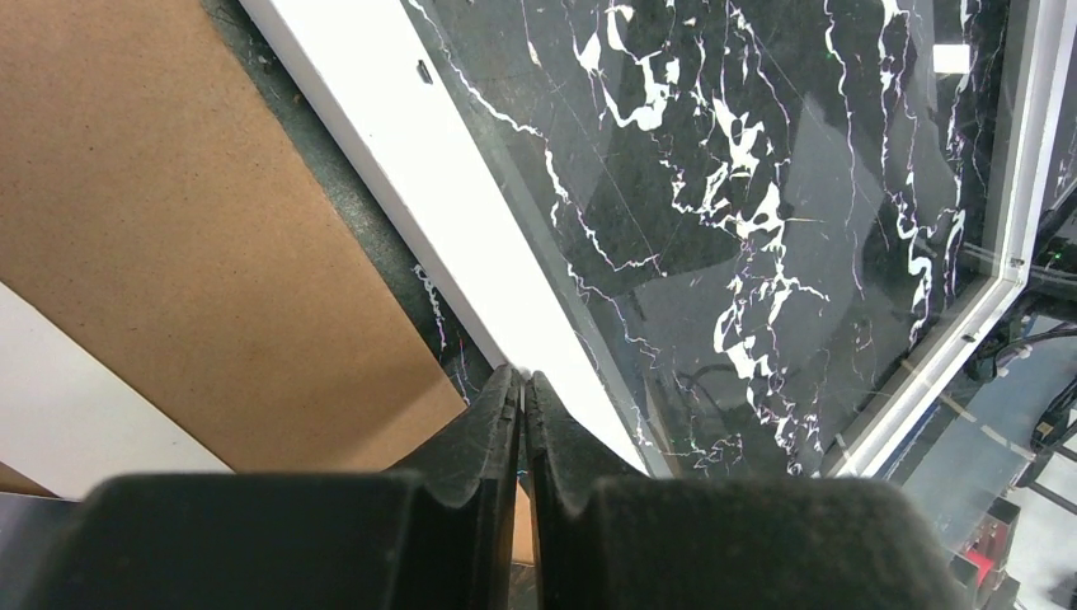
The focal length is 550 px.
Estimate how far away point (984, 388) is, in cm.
51.3
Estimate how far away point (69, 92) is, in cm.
9.7
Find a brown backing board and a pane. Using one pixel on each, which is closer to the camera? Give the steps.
Brown backing board: pixel (180, 253), depth ≈ 11.4 cm
Pane: pixel (734, 149), depth ≈ 20.3 cm
Comparison: 11.4 < 20.3
Closer: brown backing board
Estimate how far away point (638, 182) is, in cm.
18.2
